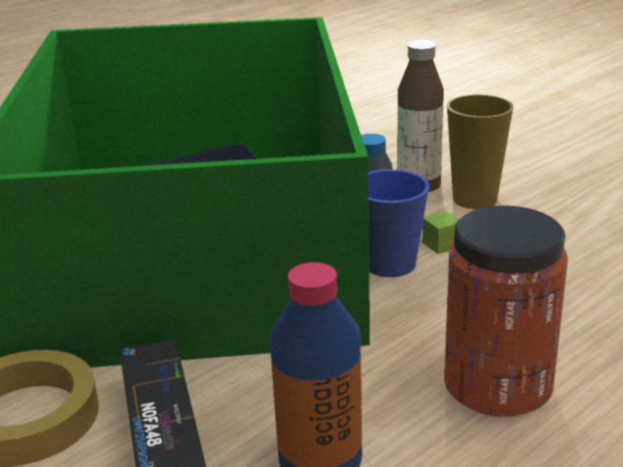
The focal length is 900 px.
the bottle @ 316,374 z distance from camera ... 56.1 cm
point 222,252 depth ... 69.3 cm
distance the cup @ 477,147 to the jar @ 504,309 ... 33.9 cm
